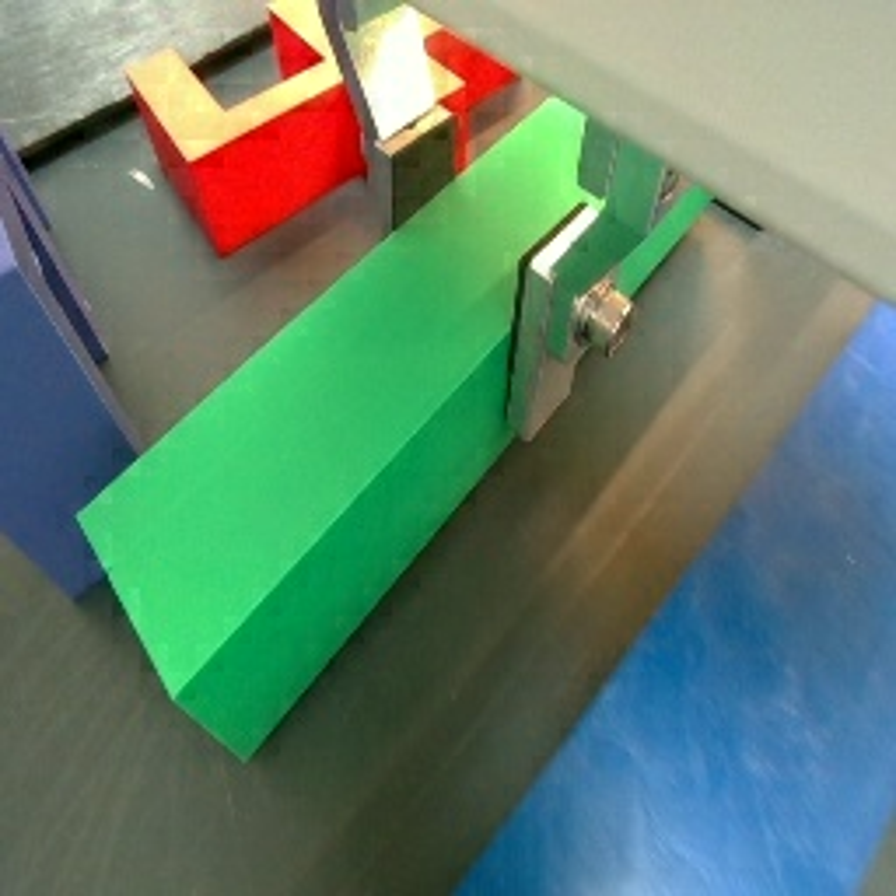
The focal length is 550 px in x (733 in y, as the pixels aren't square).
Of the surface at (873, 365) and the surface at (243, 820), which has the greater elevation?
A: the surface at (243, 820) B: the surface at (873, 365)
B

